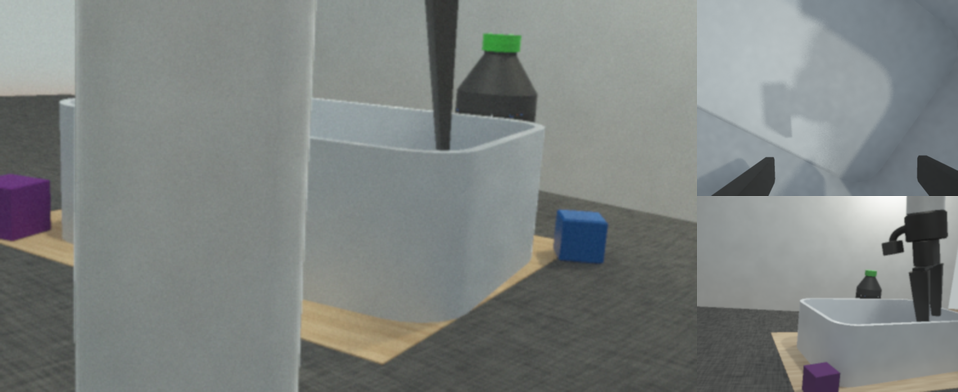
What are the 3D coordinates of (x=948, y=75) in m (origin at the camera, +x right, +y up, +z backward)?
(0.116, 0.022, -0.196)

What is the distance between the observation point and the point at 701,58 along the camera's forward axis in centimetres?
17.0

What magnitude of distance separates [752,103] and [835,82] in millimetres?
77

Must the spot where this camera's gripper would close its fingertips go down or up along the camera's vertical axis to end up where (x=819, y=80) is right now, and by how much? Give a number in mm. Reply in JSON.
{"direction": "up", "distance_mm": 60}

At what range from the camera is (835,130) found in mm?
198

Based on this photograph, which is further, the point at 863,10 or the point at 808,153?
the point at 808,153

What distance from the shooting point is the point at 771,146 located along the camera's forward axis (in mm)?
191

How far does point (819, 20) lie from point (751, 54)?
0.064m

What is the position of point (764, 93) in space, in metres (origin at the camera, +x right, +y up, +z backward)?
(-0.056, 0.004, -0.183)

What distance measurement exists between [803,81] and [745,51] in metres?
0.055

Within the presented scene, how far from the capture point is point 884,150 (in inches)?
8.26

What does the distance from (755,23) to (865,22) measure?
0.305 feet

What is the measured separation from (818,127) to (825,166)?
42 millimetres

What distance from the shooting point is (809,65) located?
0.594ft

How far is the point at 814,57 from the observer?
0.180 m

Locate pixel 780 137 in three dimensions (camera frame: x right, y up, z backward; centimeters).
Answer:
(-4.4, -3.8, -19.4)

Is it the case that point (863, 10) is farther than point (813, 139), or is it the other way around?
point (813, 139)

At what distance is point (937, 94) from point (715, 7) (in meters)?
0.208

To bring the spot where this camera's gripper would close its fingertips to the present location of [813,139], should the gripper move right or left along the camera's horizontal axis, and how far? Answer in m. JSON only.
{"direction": "left", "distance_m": 0.025}

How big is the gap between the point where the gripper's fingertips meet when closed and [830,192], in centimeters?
6.3

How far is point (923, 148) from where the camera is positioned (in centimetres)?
17.8

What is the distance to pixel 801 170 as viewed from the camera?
183 millimetres

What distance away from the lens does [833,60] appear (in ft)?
0.599

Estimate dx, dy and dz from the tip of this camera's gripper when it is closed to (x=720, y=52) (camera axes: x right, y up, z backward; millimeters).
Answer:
(-100, 82, -41)
